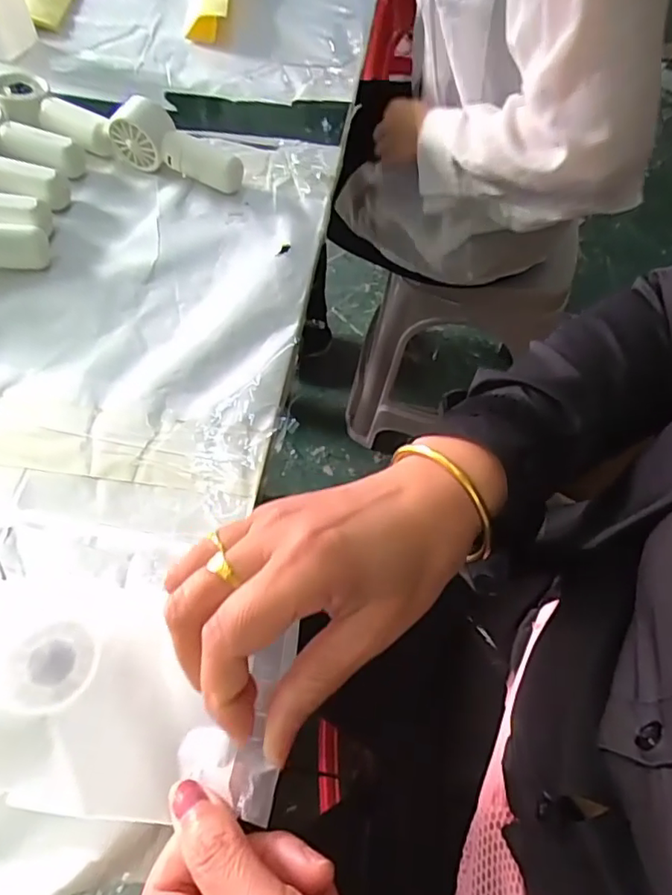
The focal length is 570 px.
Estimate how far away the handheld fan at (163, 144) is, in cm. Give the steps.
Edges: (113, 114), (234, 193)
Real span ≈ 12.1 cm
Span in the image = √((234 - 113)² + (193 - 114)²) = 145 px
Distance = focal length · real span / span in the image = 570 · 12.1 / 145 = 47.6 cm
